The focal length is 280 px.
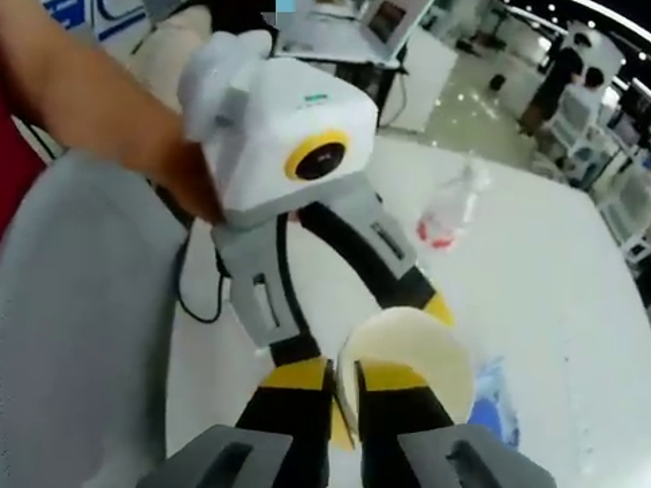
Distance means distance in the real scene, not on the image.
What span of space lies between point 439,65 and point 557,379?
1.976 meters

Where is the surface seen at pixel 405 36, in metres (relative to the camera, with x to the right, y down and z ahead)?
(0.154, -0.416, 0.446)

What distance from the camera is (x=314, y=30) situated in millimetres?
563

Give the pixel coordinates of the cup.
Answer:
(410,362)

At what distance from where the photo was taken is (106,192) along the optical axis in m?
0.225

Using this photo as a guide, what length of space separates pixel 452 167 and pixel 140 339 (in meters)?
0.634

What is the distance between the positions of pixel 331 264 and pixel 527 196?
0.555m

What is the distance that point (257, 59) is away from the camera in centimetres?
9.9

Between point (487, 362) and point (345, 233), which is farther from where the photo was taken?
point (487, 362)

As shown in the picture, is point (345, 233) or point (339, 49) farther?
point (339, 49)

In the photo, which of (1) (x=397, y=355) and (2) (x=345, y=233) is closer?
(1) (x=397, y=355)

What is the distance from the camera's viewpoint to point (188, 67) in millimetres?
93

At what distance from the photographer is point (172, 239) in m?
0.331

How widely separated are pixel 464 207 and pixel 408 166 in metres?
0.271

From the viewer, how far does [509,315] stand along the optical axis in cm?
36.5

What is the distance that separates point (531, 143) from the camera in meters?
2.584

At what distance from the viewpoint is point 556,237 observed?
1.669 ft

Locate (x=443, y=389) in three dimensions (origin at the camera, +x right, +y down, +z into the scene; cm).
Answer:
(5.8, 7.5, 12.3)
